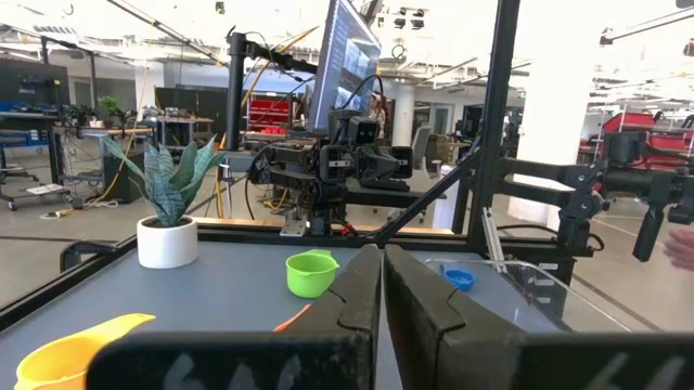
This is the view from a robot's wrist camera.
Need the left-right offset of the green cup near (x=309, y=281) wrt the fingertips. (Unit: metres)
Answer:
0.072 metres left
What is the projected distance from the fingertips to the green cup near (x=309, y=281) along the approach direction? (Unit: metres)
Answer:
0.355 metres
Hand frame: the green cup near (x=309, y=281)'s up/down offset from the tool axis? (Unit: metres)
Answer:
0.239 metres down
